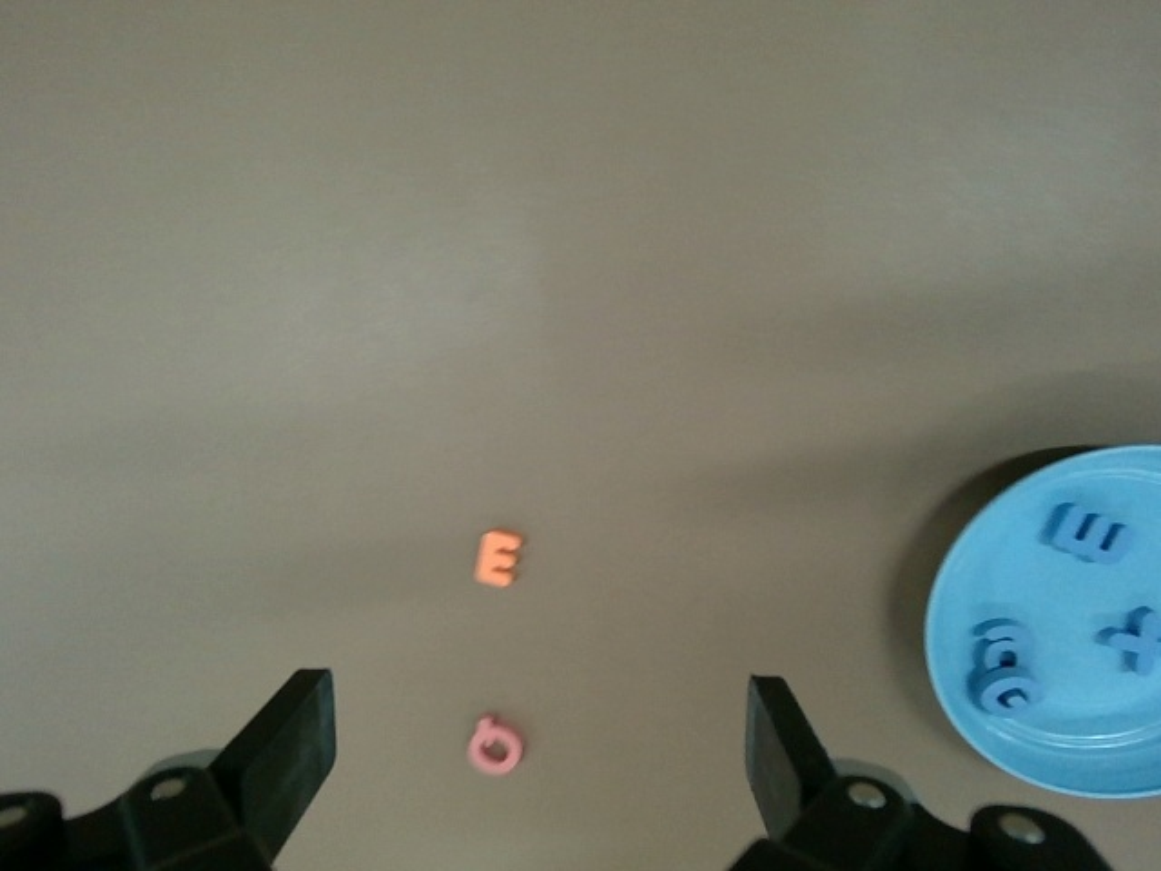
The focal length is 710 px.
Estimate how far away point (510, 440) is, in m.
0.406
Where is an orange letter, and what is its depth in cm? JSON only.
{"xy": [497, 561], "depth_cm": 41.3}
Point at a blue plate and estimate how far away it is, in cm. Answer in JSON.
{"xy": [1063, 717], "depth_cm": 39.9}
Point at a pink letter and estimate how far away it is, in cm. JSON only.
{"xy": [494, 746], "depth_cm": 44.3}
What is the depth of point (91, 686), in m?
0.469
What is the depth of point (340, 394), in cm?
41.2
